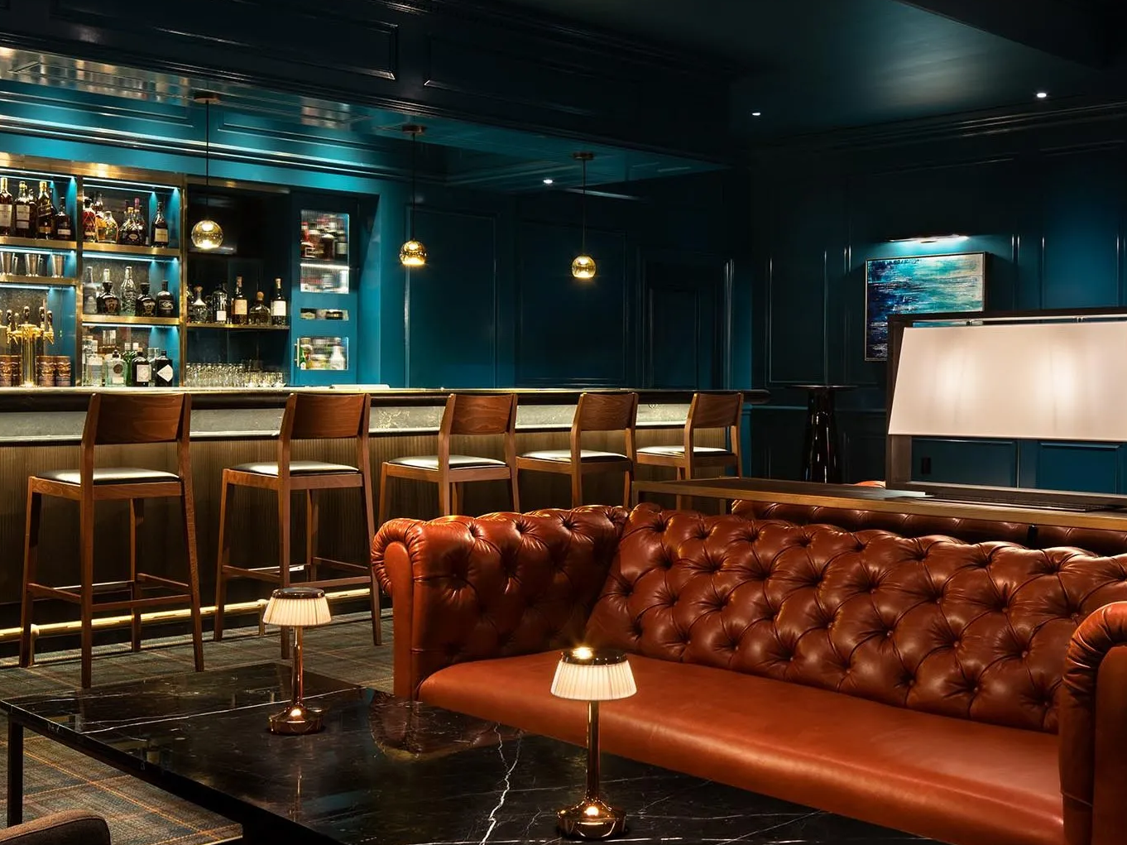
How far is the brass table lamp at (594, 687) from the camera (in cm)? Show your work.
Edge pixels: (592, 646), (592, 839)
Actual size: about 29.6 cm
Size in the image = 839 - 646 = 193 px
Focal length: about 1370 px
Distance from the camera = focal length * actual size / size in the image = 1370 * 29.6 / 193 = 210.1 cm
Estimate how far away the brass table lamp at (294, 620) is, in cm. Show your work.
Edge pixels: (296, 586), (296, 734)
Actual size: about 29.5 cm
Size in the image = 734 - 586 = 148 px
Distance from the camera = focal length * actual size / size in the image = 1370 * 29.5 / 148 = 273.1 cm
